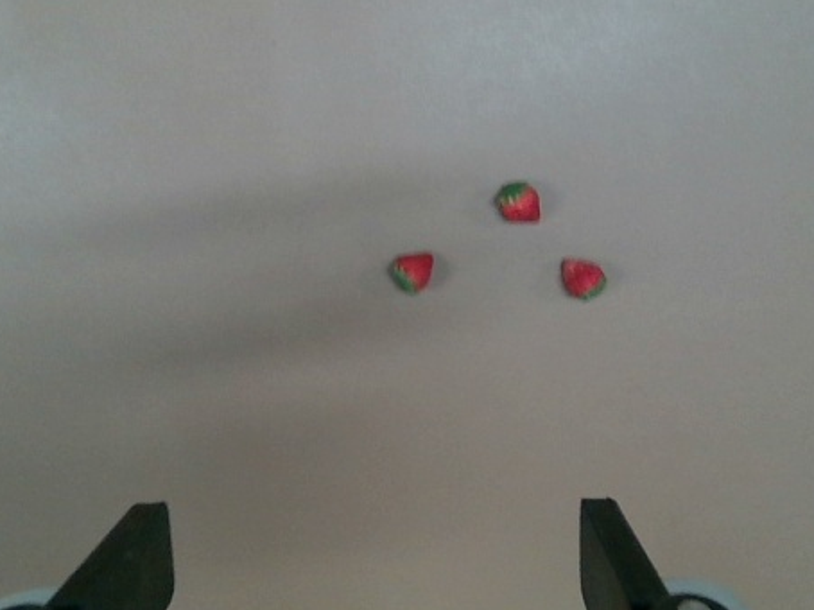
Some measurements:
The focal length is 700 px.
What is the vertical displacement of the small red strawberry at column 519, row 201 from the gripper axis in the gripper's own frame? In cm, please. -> up: 5.8
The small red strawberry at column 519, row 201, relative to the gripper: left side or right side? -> right
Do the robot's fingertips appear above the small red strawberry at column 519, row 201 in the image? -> no
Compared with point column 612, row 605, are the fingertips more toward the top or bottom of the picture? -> top
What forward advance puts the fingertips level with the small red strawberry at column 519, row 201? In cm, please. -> 39.7
